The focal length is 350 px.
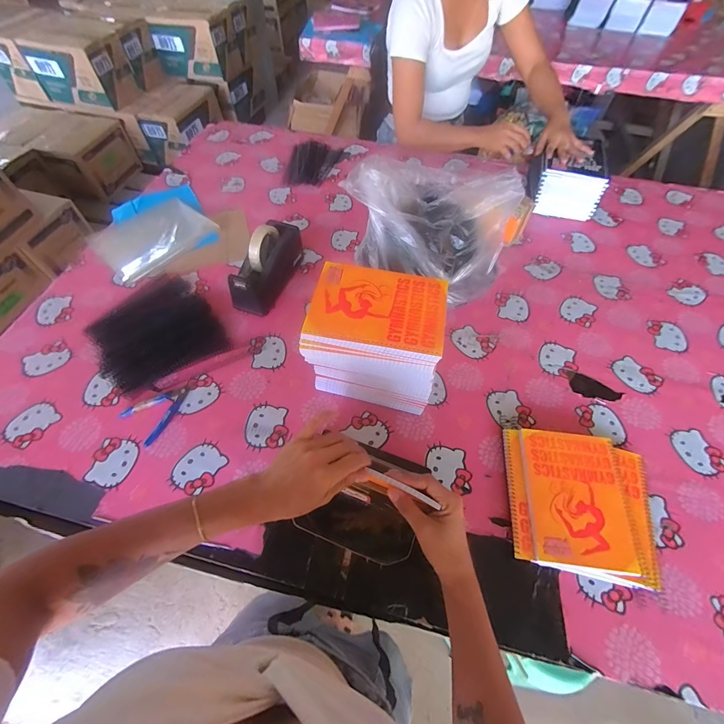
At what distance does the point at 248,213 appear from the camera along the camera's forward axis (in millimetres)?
981

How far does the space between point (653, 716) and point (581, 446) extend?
130.3 centimetres

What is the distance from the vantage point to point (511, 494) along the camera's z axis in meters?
0.56

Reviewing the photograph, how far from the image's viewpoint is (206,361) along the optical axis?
69.7 cm

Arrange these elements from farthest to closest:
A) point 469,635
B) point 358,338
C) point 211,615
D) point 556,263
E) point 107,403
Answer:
point 211,615, point 556,263, point 107,403, point 358,338, point 469,635

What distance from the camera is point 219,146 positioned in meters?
1.16

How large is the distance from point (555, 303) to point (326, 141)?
2.970ft

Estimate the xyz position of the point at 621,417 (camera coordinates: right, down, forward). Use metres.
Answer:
(0.485, 0.104, 0.654)

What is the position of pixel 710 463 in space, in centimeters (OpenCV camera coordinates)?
(60.5, 17.6, 60.9)

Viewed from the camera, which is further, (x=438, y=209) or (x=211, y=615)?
(x=211, y=615)

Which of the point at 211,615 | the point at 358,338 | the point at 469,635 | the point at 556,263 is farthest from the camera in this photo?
the point at 211,615

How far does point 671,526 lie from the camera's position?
554mm

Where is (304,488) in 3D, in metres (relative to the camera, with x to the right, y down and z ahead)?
(-0.064, 0.142, 0.393)

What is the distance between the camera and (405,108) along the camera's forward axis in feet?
3.33

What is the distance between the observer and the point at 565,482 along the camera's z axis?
0.56m

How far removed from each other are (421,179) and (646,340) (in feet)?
1.95

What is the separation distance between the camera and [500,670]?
359 millimetres

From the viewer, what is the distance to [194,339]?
2.337 feet

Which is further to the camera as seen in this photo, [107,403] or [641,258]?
[641,258]

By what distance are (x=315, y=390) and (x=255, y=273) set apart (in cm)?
27.7

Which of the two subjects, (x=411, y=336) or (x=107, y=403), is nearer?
(x=411, y=336)

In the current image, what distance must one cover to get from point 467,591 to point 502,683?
0.08 m

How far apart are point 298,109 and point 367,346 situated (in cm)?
244.5
